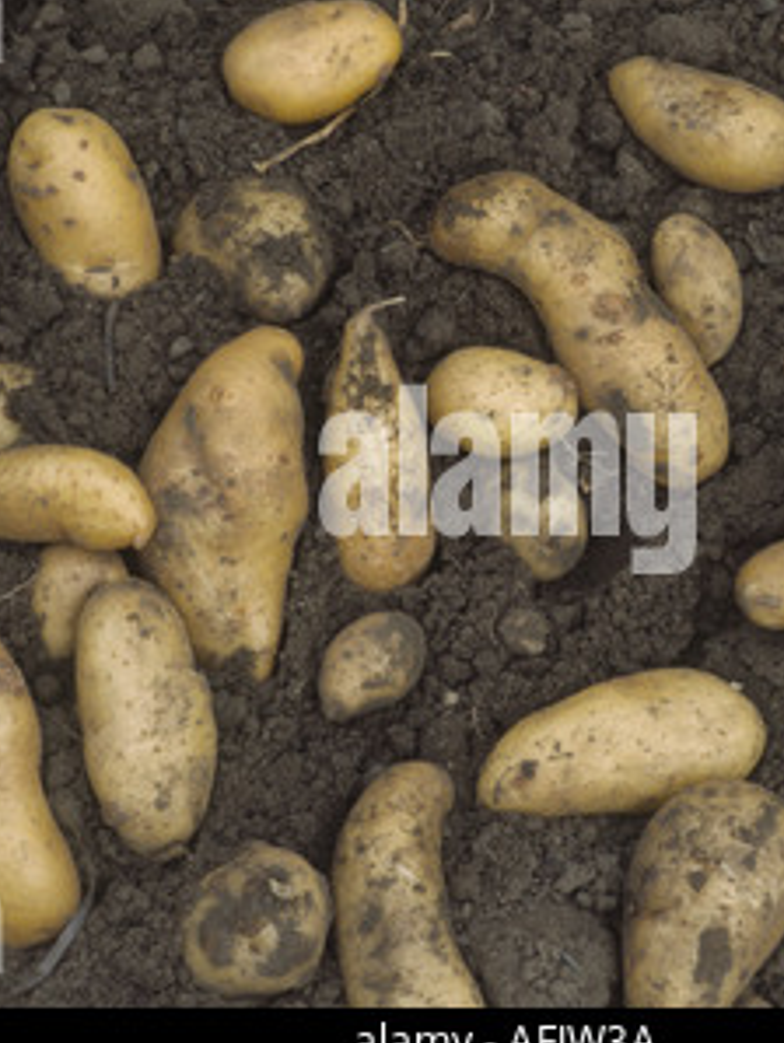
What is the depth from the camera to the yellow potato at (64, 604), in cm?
72.8
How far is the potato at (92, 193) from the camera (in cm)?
75.7
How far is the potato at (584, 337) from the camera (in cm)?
77.0
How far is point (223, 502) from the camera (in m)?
0.73
